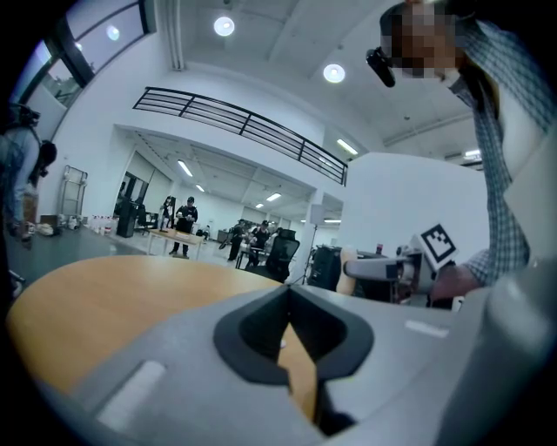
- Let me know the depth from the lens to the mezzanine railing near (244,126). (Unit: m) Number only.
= 2.404
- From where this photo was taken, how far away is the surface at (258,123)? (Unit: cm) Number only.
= 247.7
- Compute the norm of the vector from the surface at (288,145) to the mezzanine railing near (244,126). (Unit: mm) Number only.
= 1089
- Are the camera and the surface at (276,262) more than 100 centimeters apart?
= yes
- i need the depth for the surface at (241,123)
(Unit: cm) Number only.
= 238.1
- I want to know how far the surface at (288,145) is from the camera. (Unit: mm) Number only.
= 2840
